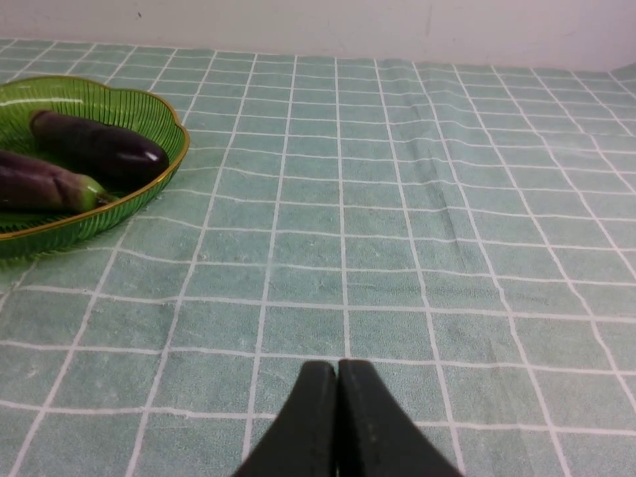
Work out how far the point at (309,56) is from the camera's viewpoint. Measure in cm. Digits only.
72.9
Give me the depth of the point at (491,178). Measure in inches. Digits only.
19.4
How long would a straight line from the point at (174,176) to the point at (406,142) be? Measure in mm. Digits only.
209
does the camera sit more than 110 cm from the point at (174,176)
no
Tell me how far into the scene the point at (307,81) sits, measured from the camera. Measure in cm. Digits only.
66.3
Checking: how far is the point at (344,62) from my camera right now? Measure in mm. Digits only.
717
